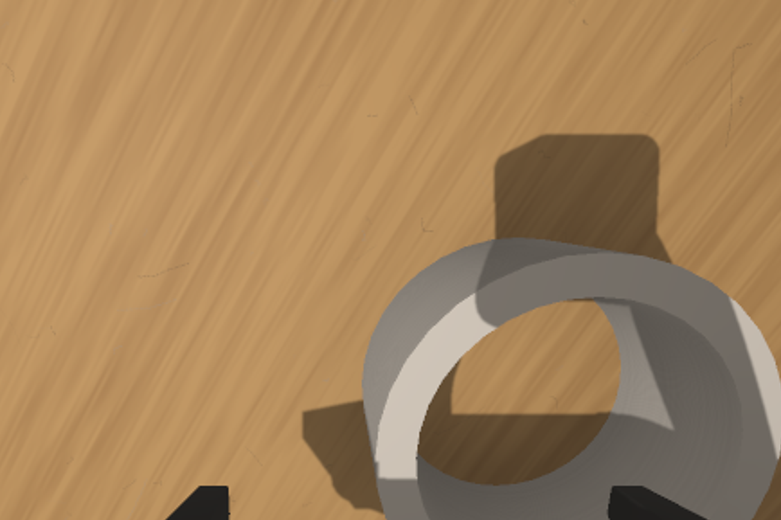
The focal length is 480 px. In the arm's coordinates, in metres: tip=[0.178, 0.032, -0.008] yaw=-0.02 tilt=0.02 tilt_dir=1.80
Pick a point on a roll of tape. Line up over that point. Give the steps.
Roll of tape: pixel (654, 434)
Going straight down, the gripper lands at: (417, 490)
Gap right in the image ≈ 0.075 m
Gap up in the image ≈ 0.001 m
Image right, in the arm's axes = (cos(yaw), sin(yaw)) = (cos(-0.02), sin(-0.02)) = (1.000, -0.020)
Image up, in the arm's axes = (-sin(yaw), cos(yaw)) = (0.020, 1.000)
Move = gap right * image right + gap up * image up = 0.075 * (1.000, -0.020) + 0.001 * (0.020, 1.000) = (0.075, -0.001) m
New position = tip + move = (0.178, 0.032) + (0.075, -0.001) = (0.253, 0.031) m
Distance to move = sqrt(0.075^2 + (-0.001)^2) = 0.075 m
Lined up already (within 0.02 m)? 0.075 >= 0.02, so no
